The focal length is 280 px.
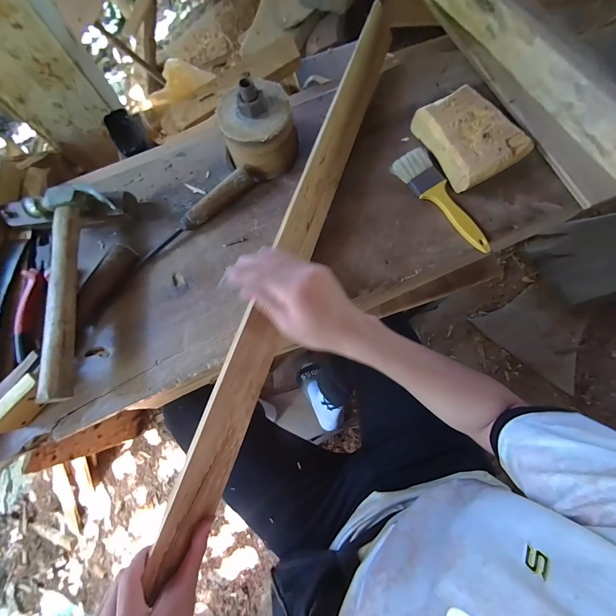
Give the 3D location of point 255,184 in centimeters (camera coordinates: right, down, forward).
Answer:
(-8.0, -18.9, 43.3)

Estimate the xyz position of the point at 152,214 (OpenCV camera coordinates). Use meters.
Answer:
(-0.238, -0.143, 0.432)

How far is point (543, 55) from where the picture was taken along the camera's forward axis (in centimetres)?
38.2

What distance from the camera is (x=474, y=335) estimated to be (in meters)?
1.06

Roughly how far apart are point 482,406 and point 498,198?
28.3 centimetres

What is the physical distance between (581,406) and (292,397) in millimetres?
980

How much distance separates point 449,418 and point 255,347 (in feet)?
0.91

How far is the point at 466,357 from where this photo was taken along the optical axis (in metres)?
1.05

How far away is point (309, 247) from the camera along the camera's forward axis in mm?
387

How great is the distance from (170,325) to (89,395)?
0.450ft

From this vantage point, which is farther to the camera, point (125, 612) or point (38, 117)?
point (38, 117)

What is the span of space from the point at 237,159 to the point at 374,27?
289 mm

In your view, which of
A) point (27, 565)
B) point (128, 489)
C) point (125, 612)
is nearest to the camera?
point (125, 612)

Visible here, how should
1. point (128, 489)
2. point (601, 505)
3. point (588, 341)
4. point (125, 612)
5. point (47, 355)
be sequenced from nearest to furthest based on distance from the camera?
point (601, 505) < point (125, 612) < point (47, 355) < point (588, 341) < point (128, 489)

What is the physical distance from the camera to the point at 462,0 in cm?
44.0

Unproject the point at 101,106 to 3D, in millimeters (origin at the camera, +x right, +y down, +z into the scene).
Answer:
(-417, -407, 573)

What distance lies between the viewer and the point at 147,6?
5.220 ft

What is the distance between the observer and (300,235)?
0.37 metres

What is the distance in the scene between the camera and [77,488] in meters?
1.24

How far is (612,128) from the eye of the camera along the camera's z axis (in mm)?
349

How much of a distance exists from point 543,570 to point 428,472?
0.30 metres

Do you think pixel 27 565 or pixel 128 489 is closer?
pixel 128 489

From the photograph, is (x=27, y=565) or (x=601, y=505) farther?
(x=27, y=565)
